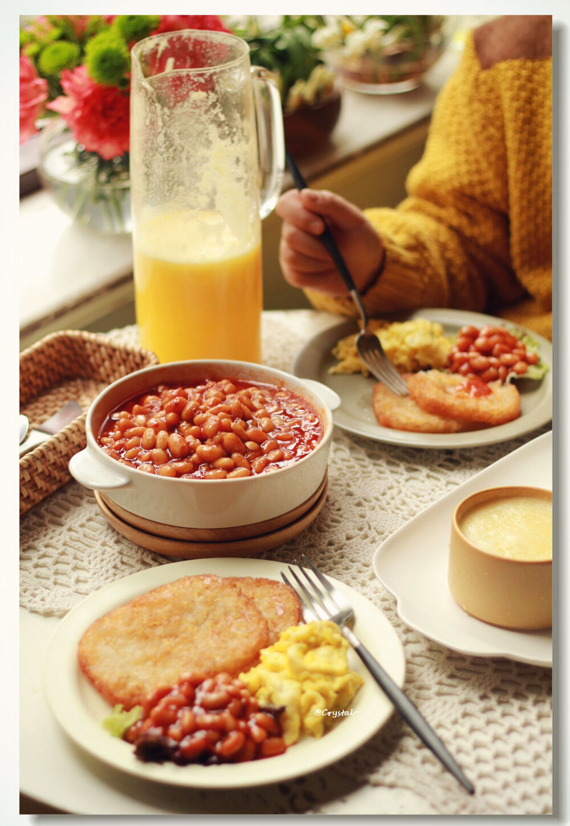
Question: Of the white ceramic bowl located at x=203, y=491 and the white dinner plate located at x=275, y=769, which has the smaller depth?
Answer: The white dinner plate.

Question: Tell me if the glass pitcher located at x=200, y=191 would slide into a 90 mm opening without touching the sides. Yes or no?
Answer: No.

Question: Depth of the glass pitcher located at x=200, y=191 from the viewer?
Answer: 948 mm.

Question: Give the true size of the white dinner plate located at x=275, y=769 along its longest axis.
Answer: 210 mm.

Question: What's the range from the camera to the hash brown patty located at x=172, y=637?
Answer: 705 mm.

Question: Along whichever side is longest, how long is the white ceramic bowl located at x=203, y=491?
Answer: 174 mm.

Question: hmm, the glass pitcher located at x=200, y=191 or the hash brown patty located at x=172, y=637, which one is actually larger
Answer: The glass pitcher.

